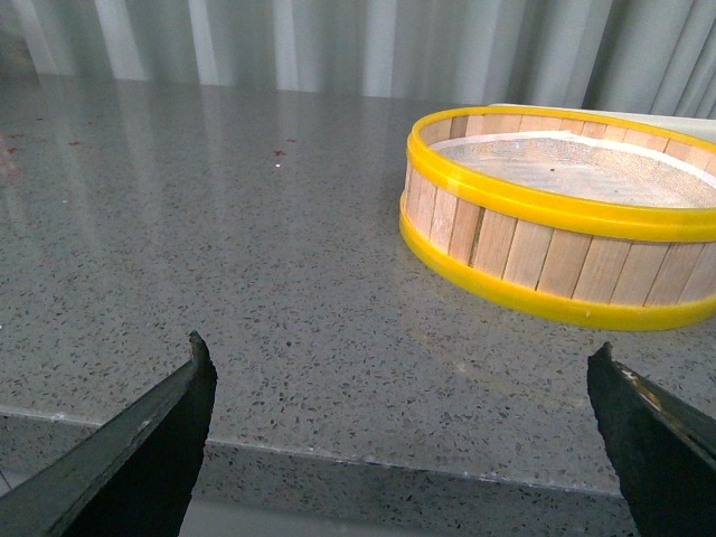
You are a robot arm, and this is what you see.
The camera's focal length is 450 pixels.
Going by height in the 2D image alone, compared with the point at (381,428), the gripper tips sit higher.
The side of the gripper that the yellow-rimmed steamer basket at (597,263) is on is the right.
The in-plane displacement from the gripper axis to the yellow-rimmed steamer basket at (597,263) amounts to 107 mm right and 33 mm down.
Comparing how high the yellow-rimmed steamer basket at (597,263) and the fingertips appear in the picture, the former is higher.
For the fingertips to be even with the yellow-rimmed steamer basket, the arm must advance 111 mm.
